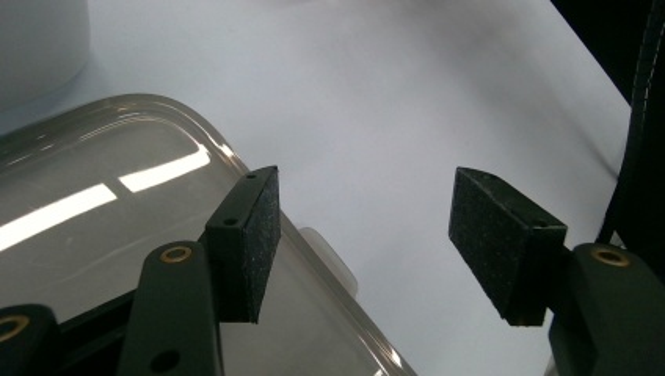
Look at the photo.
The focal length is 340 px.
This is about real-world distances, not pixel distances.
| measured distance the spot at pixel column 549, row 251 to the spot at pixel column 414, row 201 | 141 mm. |
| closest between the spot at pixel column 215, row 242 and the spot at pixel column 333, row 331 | The spot at pixel column 215, row 242. |
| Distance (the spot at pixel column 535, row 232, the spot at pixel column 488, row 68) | 270 mm. |
